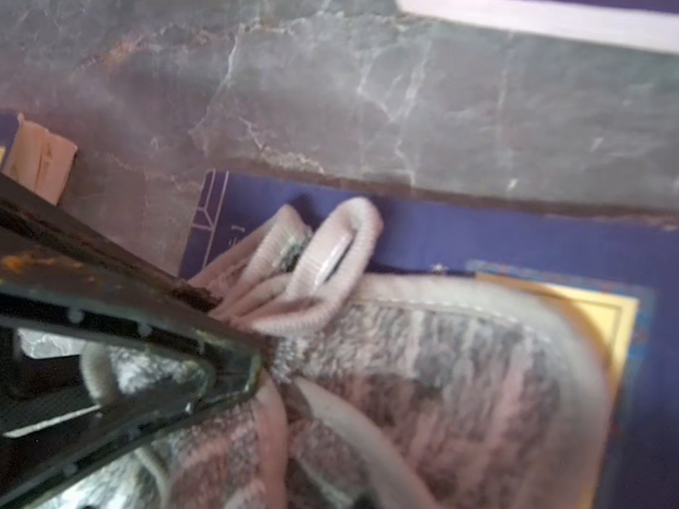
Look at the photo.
the spot at pixel column 395, row 188 camera range (cm): 14.7
the spot at pixel column 650, row 45 z distance from camera (cm): 13.5
farther one between the spot at pixel column 547, row 449 and the spot at pixel column 297, row 184: spot at pixel column 297, row 184
the spot at pixel column 14, row 99 depth (from camera) (cm): 20.4
